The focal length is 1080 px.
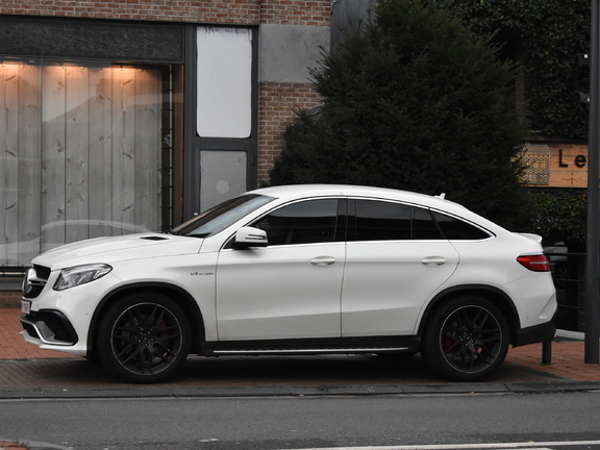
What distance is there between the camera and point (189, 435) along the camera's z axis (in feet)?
23.2

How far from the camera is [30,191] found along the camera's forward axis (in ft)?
53.7

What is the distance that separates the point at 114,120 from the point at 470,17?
20.5 feet

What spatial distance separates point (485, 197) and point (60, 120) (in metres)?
7.10

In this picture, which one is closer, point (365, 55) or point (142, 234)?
point (142, 234)

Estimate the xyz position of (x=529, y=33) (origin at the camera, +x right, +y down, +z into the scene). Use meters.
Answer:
(3.95, -3.28, 18.55)

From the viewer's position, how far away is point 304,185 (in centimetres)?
1009

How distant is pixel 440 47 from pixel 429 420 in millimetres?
5861

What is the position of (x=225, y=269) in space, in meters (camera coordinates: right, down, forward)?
(-0.63, 0.38, 9.13)

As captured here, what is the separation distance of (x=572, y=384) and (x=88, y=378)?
438 centimetres

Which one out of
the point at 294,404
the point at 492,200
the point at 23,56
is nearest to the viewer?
the point at 294,404

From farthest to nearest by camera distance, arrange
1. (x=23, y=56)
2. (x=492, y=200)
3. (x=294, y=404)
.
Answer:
(x=23, y=56)
(x=492, y=200)
(x=294, y=404)

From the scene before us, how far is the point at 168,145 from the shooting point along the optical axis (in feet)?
55.2

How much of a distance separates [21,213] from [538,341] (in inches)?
358

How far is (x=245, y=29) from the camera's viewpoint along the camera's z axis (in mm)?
16806

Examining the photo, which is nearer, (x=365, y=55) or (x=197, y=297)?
(x=197, y=297)

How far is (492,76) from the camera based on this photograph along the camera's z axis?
12.7 metres

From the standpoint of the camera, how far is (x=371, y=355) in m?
11.5

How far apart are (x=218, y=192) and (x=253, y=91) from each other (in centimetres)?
167

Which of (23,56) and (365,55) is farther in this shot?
(23,56)

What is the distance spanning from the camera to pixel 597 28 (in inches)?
446

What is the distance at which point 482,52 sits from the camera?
42.0 ft

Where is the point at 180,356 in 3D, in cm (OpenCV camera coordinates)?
(-100, 111, 906)
